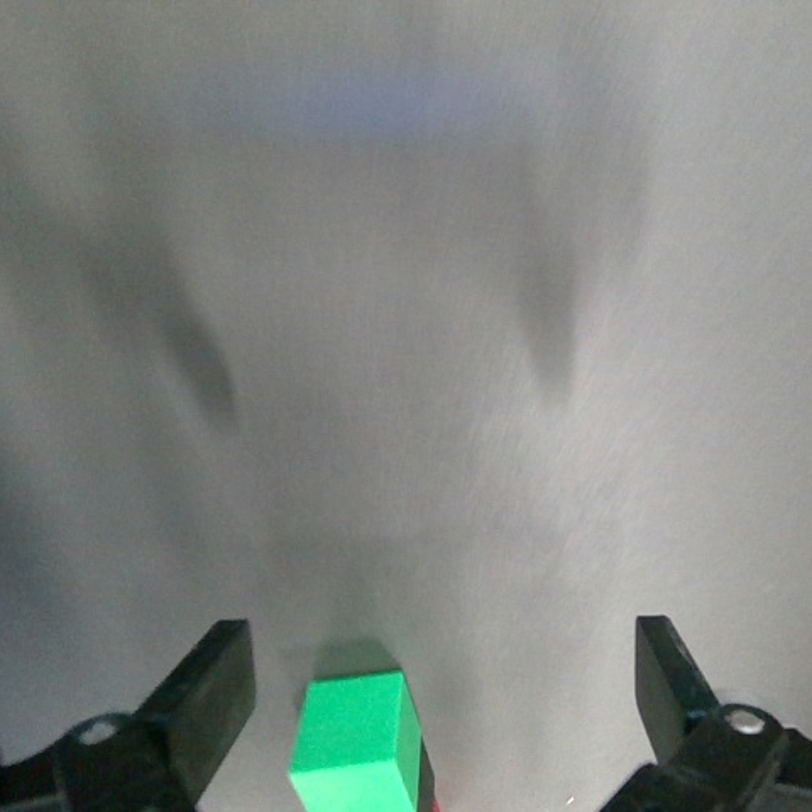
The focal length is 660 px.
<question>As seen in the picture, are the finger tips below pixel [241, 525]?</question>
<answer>yes</answer>
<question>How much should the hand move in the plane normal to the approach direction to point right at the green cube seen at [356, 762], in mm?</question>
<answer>left 32 mm and down 52 mm</answer>
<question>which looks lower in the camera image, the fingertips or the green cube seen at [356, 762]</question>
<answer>the green cube seen at [356, 762]</answer>
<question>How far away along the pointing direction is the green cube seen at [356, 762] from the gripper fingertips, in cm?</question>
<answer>3.9 cm</answer>
